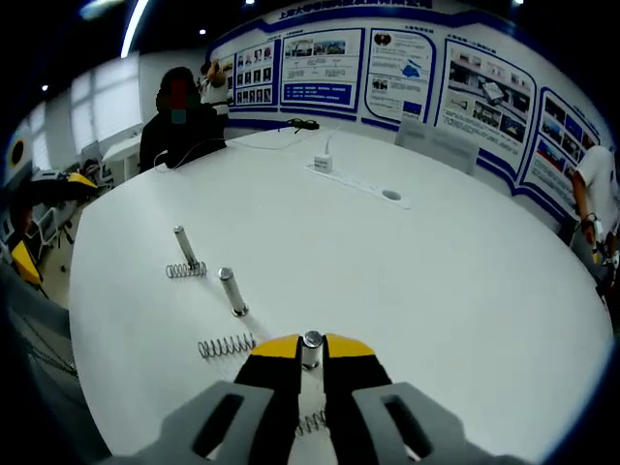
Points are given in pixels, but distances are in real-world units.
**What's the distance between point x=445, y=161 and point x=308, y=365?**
100.7 centimeters

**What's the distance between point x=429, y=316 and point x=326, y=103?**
251.0 centimeters

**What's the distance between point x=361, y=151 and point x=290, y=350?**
69.6 centimeters

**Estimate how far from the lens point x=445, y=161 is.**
76.9 centimeters

